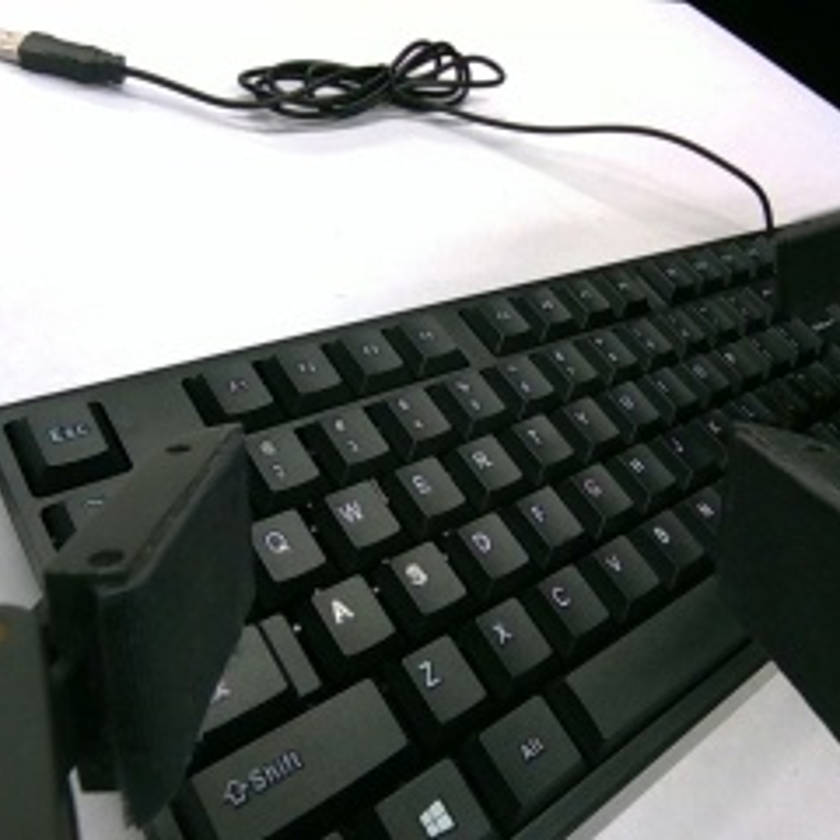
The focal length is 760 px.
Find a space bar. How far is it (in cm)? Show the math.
Location: (642, 673)
Opposite edges: (628, 639), (674, 701)
Span in the image = sqrt((674 - 628)**2 + (701 - 639)**2) = 77 px
Actual span ~ 1.6 cm
Depth = focal length * actual span / span in the image = 760 * 1.6 / 77 = 15.8 cm
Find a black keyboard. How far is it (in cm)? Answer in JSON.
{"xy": [495, 642], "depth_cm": 15.5}
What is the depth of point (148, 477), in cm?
8.8
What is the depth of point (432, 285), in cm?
26.2
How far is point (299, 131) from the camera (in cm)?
30.1
